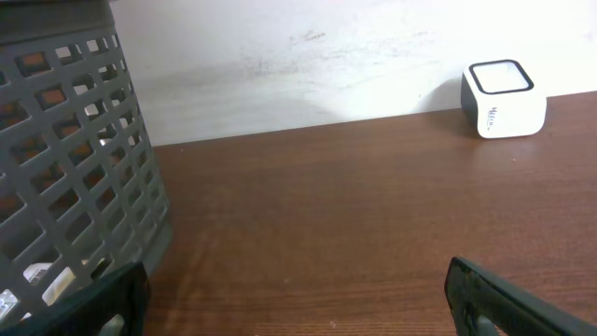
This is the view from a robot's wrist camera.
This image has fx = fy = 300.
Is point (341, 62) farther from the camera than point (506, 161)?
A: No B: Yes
B
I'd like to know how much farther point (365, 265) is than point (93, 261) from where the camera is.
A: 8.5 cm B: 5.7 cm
B
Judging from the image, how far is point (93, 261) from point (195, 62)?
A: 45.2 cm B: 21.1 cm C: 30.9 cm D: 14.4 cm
A
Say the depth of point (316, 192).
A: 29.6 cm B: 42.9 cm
B
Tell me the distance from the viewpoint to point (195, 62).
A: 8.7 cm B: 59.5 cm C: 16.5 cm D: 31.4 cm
B
